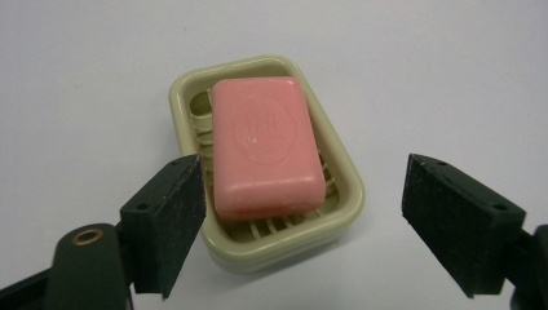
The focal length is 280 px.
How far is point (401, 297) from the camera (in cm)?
14.7
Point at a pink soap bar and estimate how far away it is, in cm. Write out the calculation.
Pixel: (269, 184)
Edge pixels: (213, 151), (315, 143)
Span in the image = √((315 − 213)² + (151 − 143)²) = 102 px
Physical span ≈ 5.0 cm
Depth = focal length × physical span / span in the image = 280 × 5.0 / 102 = 13.7 cm
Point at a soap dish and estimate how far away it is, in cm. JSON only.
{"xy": [250, 244], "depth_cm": 12.6}
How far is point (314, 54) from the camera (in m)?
0.24
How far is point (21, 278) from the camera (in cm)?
14.3
